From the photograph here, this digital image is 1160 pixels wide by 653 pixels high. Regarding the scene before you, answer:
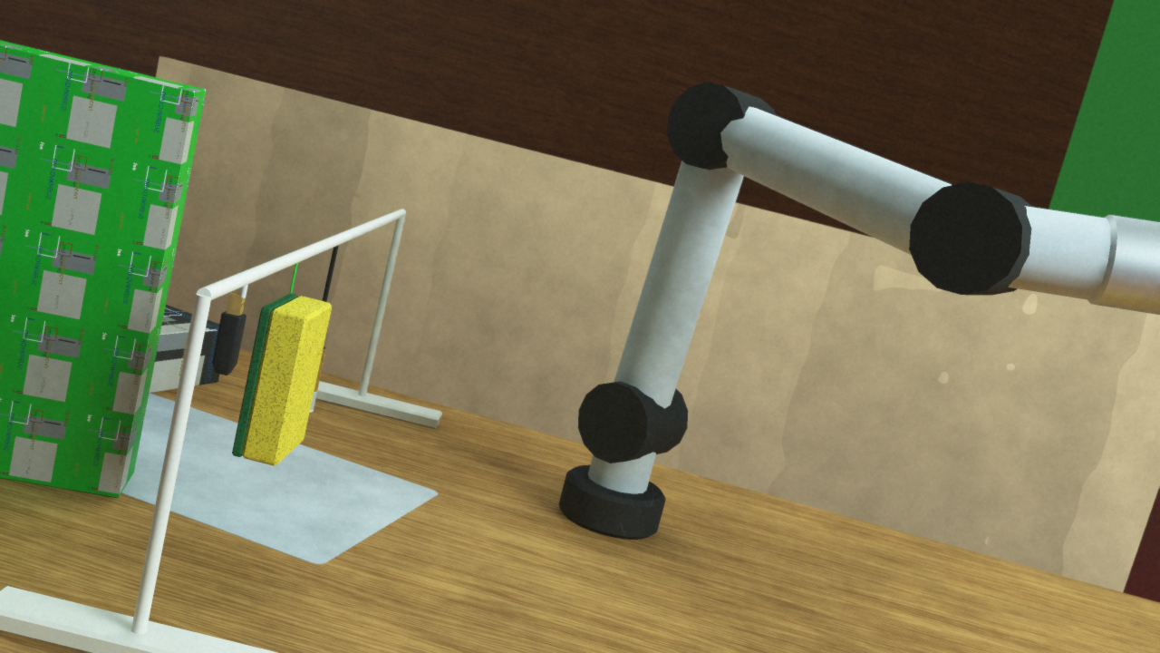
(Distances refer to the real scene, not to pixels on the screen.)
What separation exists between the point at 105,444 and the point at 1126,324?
1.12 metres

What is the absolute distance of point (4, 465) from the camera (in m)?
0.81

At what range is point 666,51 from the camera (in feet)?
14.98

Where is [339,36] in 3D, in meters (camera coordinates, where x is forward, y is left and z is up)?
(4.008, 0.800, 0.963)

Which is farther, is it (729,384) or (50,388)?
(729,384)

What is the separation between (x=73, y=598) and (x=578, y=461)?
1.923 feet

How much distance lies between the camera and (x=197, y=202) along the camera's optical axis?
1519mm

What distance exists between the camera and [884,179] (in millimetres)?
793

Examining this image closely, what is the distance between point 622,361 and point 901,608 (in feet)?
1.02

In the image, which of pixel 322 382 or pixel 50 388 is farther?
pixel 322 382

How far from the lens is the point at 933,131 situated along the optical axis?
5.25m

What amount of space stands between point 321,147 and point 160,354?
0.49m

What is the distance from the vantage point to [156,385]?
107.3cm

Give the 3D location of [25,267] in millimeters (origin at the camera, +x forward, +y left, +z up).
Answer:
(786, 361, 39)

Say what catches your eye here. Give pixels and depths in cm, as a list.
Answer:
- sponge [281,378]: 73.6 cm

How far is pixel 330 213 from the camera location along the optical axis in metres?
1.50

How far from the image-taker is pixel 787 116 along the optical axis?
4.89 metres

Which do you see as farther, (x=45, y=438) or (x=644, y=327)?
(x=644, y=327)
